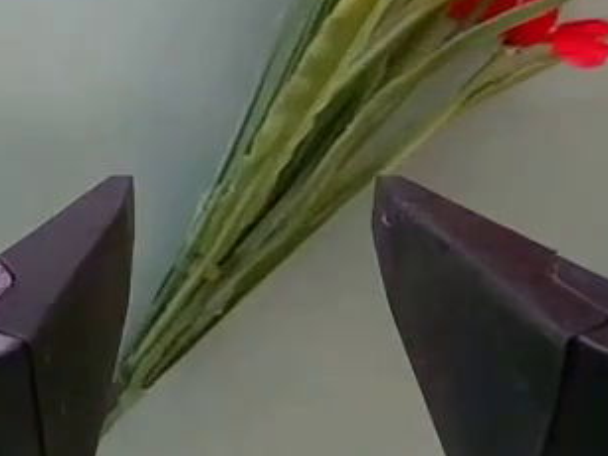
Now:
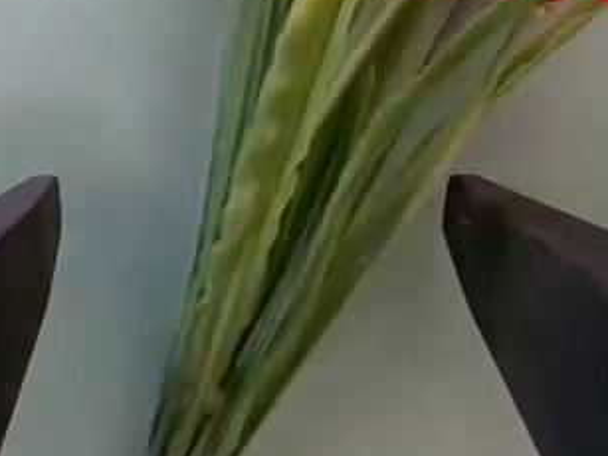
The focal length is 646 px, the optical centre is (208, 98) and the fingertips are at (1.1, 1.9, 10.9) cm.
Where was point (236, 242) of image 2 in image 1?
[259, 158]
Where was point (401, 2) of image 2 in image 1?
[417, 17]
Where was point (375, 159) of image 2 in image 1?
[367, 126]
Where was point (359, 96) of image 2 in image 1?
[371, 78]
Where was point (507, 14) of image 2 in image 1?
[485, 34]
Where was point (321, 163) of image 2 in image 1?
[329, 121]
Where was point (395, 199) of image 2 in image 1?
[372, 161]
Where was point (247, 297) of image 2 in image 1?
[257, 201]
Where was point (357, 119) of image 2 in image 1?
[362, 94]
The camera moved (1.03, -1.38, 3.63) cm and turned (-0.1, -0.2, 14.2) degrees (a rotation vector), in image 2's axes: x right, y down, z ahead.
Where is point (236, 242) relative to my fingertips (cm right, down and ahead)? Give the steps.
Same point in image 1: (259, 158)
Lens distortion: small
Corrected for the turn = (259, 158) rotated by (0.1, 0.2, -14.2) degrees = (274, 142)
Parallax in y = 142 − 242 = -100 px
Pixels from centre = 142 − 98 = 44 px
Depth = (focal length × move down − pixels from centre × move ahead) ÷ parallax = (646 × (-1.38) − 44 × 3.63) ÷ (-100) = (-891.48 − 159.72) ÷ (-100) = -1051.2 ÷ (-100) = 10.5 cm
Right of the camera = (x − centre x) × depth ÷ focal length = (236 − 208) × 10.5 ÷ 646 = 0.5 cm
Down from the camera = (y − centre y) × depth ÷ focal length = (242 − 98) × 10.5 ÷ 646 = 2.3 cm
From the fingertips = (right, down, depth) − fingertips = (0.5, 2.3, 10.5) − (1.1, 1.9, 10.9) = (-0.6, 0.4, -0.4) cm
Between the fingers? yes
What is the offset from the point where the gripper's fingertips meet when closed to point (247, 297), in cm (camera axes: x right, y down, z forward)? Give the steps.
Same point in image 1: (257, 201)
Lens distortion: small
Corrected for the turn = (257, 201) rotated by (0.1, 0.2, -14.2) degrees = (283, 184)
Parallax in y = 184 − 297 = -113 px
Pixels from centre = 184 − 98 = 86 px
Depth = (focal length × move down − pixels from centre × move ahead) ÷ parallax = (646 × (-1.38) − 86 × 3.63) ÷ (-113) = (-891.48 − 312.18) ÷ (-113) = -1203.66 ÷ (-113) = 10.7 cm
Right of the camera = (x − centre x) × depth ÷ focal length = (247 − 208) × 10.7 ÷ 646 = 0.6 cm
Down from the camera = (y − centre y) × depth ÷ focal length = (297 − 98) × 10.7 ÷ 646 = 3.3 cm
From the fingertips = (right, down, depth) − fingertips = (0.6, 3.3, 10.7) − (1.1, 1.9, 10.9) = (-0.5, 1.4, -0.2) cm
Between the fingers? maybe
